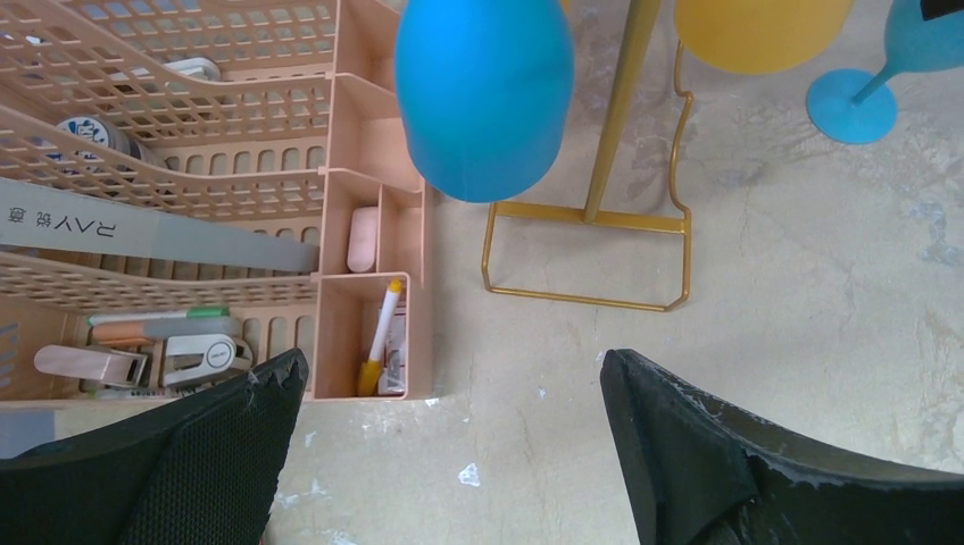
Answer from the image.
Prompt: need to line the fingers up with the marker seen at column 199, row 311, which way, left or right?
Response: Left

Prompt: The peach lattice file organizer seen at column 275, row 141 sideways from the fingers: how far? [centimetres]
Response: 19.3 centimetres to the left

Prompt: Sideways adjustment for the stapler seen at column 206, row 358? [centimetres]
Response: 21.4 centimetres to the left

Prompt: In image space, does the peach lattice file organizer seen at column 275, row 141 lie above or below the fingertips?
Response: Above

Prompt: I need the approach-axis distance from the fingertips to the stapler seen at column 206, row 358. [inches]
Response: ~5.1 inches

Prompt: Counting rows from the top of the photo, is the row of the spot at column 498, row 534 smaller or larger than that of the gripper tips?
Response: Larger

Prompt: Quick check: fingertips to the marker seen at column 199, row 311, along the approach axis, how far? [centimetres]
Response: ~16.9 centimetres

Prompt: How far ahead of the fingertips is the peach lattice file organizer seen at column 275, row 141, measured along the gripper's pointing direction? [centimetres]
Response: ~32.1 centimetres

